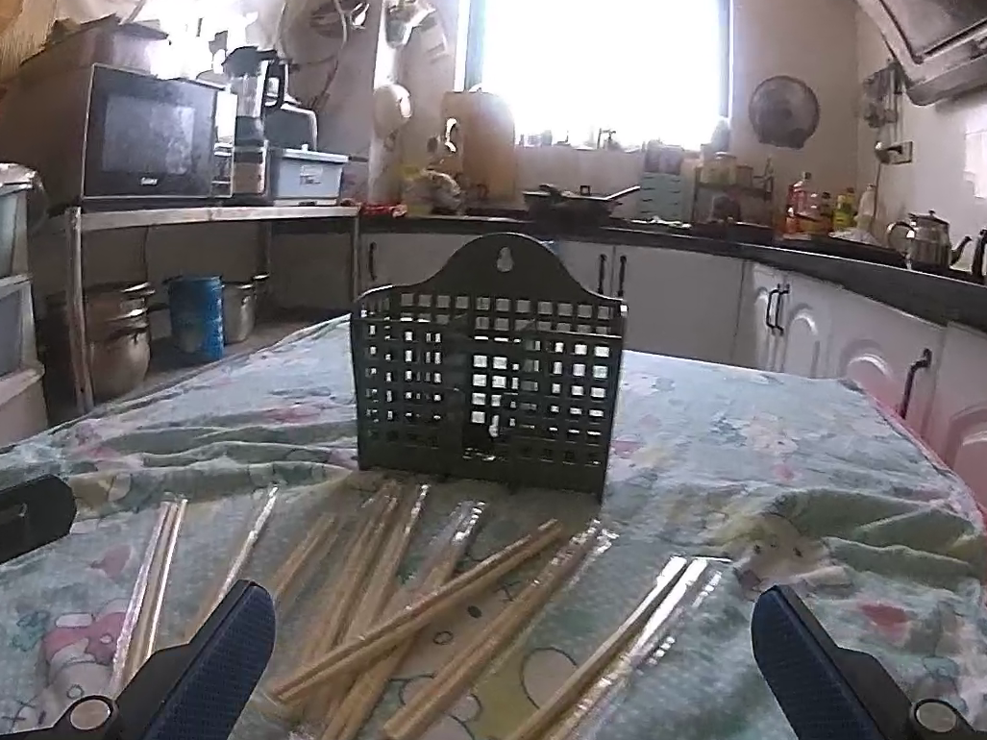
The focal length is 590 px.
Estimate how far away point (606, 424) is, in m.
0.367
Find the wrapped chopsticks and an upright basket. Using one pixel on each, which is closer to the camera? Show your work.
Wrapped chopsticks: pixel (423, 612), depth ≈ 25.5 cm
Upright basket: pixel (485, 382), depth ≈ 37.2 cm
Depths: 25.5 < 37.2
Answer: wrapped chopsticks
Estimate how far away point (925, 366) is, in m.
0.590
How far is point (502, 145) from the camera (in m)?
2.165
